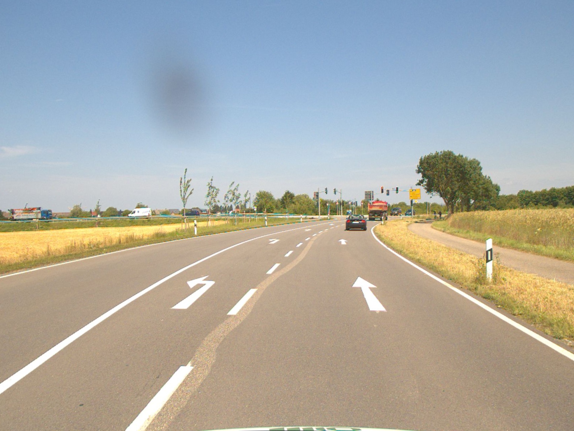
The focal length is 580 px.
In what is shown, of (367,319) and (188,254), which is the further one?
(188,254)

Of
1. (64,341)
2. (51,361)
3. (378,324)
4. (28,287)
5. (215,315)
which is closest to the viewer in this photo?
(51,361)

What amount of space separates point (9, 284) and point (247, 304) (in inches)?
231

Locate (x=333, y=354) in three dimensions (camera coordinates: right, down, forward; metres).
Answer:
(0.49, 1.40, 6.15)

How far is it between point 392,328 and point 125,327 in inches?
137

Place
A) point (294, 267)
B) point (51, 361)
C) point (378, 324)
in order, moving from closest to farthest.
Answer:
point (51, 361) → point (378, 324) → point (294, 267)

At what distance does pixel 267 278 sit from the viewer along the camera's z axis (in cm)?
1321

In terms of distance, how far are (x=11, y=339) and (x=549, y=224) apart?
2424 cm

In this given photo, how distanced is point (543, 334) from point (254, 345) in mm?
3687

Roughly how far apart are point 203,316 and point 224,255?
11502mm

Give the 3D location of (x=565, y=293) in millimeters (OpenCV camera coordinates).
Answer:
(5056, 1351, 10558)

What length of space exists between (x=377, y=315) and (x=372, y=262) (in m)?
9.34

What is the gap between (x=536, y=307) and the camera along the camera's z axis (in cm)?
896

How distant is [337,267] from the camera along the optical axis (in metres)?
16.0

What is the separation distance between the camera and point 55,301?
9.67 meters

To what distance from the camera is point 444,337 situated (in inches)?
275

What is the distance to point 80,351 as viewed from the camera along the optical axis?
624cm

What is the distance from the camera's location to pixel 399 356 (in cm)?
616

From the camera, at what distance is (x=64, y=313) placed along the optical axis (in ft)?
28.3

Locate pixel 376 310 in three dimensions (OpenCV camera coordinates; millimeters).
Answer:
(1374, 1389, 8938)

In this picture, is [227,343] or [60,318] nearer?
[227,343]

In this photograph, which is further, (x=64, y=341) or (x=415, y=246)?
(x=415, y=246)

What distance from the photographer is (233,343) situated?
663 cm
